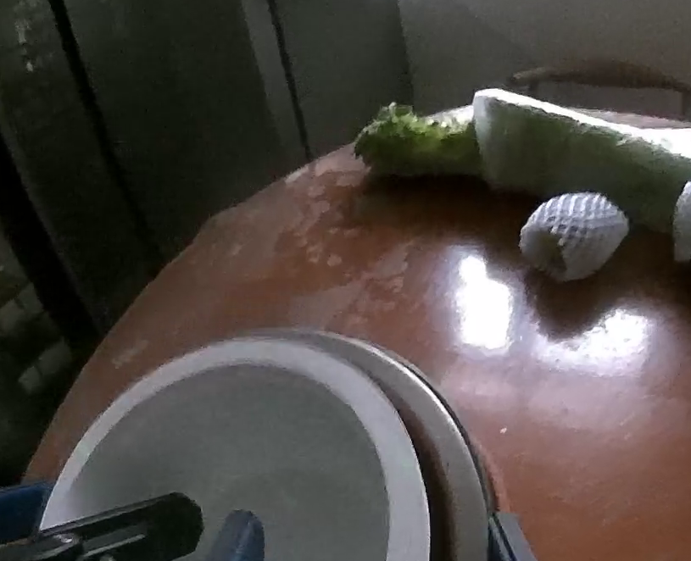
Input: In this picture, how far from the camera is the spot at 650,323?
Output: 261mm.
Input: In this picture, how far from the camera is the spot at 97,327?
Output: 1587mm.
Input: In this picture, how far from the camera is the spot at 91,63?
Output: 965mm.
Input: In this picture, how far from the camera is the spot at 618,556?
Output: 156mm.
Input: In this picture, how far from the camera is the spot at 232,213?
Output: 500mm.
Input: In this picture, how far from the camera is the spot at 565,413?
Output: 221mm.
